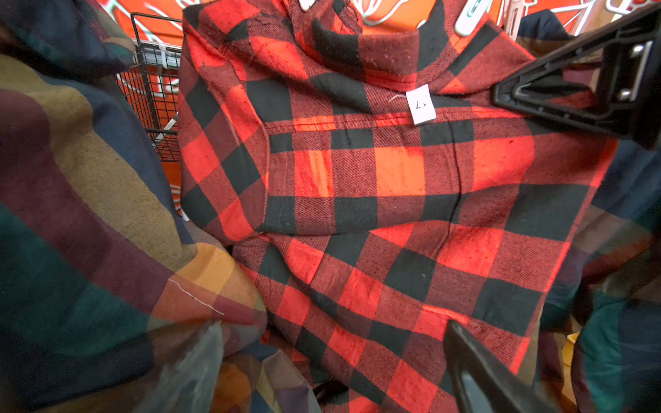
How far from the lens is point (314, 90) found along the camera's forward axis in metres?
0.211

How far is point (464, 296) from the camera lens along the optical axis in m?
0.204

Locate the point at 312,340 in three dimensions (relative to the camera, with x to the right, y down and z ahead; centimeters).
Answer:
(-2.7, 16.2, 28.4)

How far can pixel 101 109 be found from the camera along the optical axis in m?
0.142

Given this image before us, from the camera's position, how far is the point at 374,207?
8.76 inches

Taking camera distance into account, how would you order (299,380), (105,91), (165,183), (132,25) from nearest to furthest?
(105,91) → (165,183) → (299,380) → (132,25)

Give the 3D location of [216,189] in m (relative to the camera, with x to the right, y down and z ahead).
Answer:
(-0.127, -0.011, 0.249)

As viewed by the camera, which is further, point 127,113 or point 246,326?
point 246,326

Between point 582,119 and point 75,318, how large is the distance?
12.65 inches

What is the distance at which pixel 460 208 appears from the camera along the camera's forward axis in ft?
0.675

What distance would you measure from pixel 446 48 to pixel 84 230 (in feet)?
0.843

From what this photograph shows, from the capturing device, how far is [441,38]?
0.563 feet

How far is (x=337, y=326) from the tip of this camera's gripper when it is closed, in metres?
0.201

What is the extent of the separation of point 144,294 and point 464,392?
0.200 m

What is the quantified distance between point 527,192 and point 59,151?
0.980 feet

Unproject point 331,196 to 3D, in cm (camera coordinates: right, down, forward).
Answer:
(-0.3, -0.3, 22.9)

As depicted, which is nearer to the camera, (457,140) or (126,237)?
(126,237)

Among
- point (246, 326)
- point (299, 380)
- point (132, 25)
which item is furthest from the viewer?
point (132, 25)

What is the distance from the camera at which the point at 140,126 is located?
0.604 feet

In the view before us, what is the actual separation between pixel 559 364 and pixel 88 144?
63.8cm

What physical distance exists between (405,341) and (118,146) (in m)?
0.287

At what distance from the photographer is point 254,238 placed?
0.261 meters

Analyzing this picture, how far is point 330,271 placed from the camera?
250 mm

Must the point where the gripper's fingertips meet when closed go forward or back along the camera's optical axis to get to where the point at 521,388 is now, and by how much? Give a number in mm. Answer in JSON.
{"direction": "back", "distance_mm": 33}

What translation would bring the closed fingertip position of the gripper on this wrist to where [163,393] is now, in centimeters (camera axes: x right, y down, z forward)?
(-4.6, -0.2, -3.3)

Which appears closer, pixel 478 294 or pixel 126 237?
pixel 126 237

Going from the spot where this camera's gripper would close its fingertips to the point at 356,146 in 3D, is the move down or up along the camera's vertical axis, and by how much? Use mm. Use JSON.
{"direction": "up", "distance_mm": 97}
